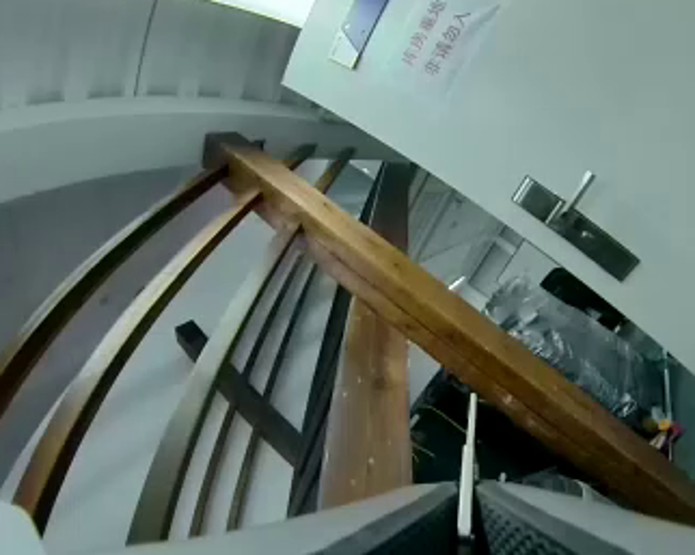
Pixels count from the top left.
Need depth of the spot at pixel (188, 374) from the camera.
(A) 64 centimeters
(B) 117 centimeters
(C) 35 centimeters
(D) 214 centimeters
Answer:
D
Need depth of the spot at pixel (547, 346) from the camera.
(A) 120 centimeters
(B) 76 centimeters
Answer:
A
Need depth of the spot at pixel (214, 160) from the camera.
(A) 73 centimeters
(B) 139 centimeters
Answer:
B
Need depth of the spot at pixel (301, 441) from the camera.
(A) 187 centimeters
(B) 286 centimeters
(C) 80 centimeters
(D) 122 centimeters
Answer:
A
Need depth of the spot at pixel (393, 320) from the camera.
(A) 150 centimeters
(B) 223 centimeters
(C) 101 centimeters
Answer:
C
Need depth of the spot at pixel (305, 279) from the camera.
(A) 322 centimeters
(B) 174 centimeters
Answer:
A
